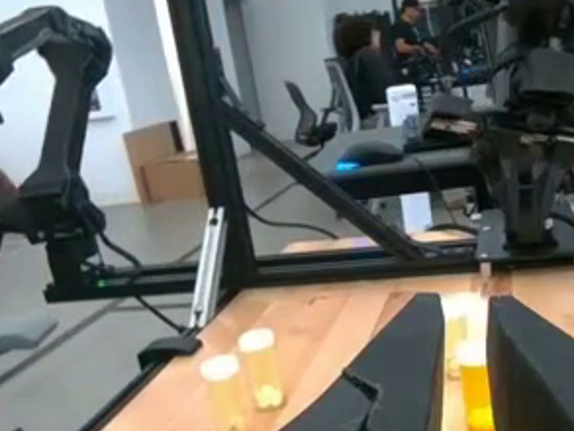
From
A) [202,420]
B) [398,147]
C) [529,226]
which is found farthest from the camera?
[398,147]

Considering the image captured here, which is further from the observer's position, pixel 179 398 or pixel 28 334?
pixel 28 334

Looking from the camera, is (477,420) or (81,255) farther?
(81,255)

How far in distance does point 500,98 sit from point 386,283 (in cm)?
30.4

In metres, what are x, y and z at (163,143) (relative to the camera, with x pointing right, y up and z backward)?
(-0.917, 0.556, -5.205)

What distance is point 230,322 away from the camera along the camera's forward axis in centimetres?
73.1

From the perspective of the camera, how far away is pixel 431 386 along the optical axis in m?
0.07

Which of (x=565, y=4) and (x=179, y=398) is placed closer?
(x=565, y=4)

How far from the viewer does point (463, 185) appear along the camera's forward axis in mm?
1110

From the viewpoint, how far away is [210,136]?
77.5 cm

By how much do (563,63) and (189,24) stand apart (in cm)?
43.8

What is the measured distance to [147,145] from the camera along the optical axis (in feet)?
16.88

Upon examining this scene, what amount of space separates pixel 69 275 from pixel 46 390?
5.987 ft

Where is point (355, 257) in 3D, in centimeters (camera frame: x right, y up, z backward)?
(9.0, -5.3, -80.8)

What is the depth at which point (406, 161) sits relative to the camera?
1161mm

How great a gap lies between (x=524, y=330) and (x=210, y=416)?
0.48m

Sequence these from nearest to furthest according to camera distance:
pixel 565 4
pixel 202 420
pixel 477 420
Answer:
pixel 477 420
pixel 565 4
pixel 202 420

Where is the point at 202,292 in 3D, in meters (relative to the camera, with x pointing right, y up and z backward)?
(-0.089, -0.087, -0.748)

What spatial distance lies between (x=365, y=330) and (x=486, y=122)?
0.802 feet

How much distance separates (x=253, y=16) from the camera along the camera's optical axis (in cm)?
507.5

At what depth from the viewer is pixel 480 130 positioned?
1.688 ft

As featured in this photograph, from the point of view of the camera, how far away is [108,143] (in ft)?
16.78

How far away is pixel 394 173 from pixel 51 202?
1.839 ft
